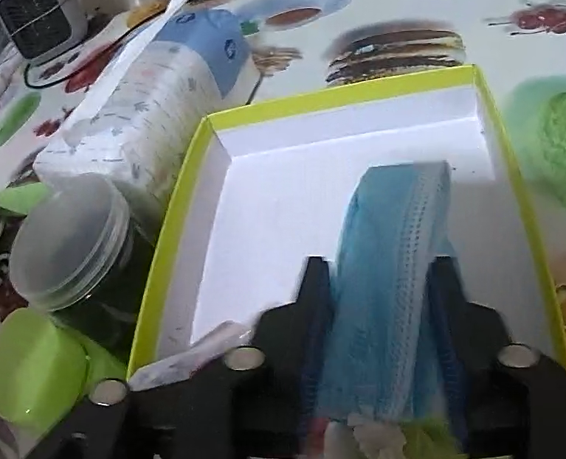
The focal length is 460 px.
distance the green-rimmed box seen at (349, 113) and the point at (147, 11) 407 mm.
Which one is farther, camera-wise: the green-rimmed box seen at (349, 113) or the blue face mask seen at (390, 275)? The green-rimmed box.
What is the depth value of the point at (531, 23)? 246 mm.
